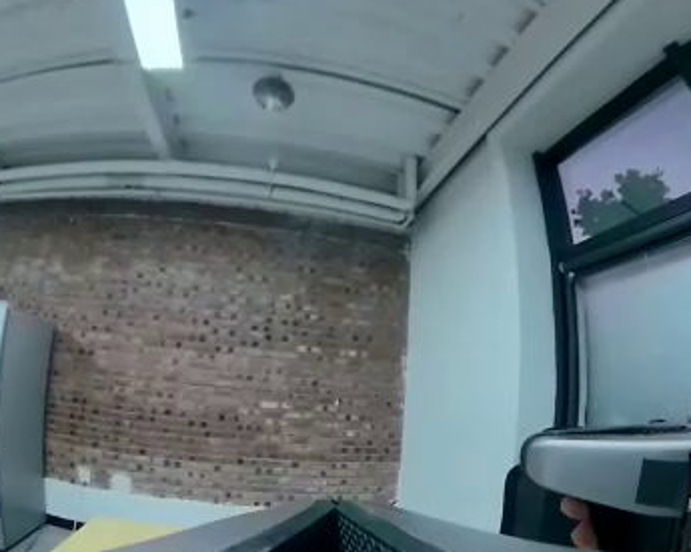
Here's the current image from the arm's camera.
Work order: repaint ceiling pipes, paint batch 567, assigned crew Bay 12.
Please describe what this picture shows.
The picture shows the interior of a room with an exposed brick wall, a white ceiling with pipes, a dark-framed window on the right, and part of a hand beneath a grey and black object.
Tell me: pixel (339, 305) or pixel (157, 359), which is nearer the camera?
Pixel (157, 359).
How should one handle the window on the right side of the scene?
One should avoid striking or pressing hard against its panes, as glass may crack.
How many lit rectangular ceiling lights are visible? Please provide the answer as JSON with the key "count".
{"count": 1}
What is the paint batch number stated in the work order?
The paint batch number is 567.
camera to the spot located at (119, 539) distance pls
0.48 meters.
